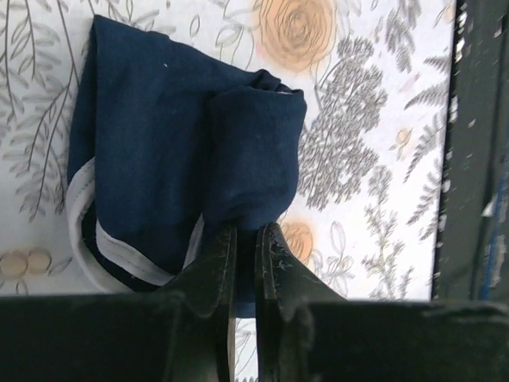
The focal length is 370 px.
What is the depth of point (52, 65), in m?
0.12
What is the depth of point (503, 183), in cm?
26.8
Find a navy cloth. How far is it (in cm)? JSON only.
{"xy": [188, 124], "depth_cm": 14.0}
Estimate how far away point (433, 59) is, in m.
0.21
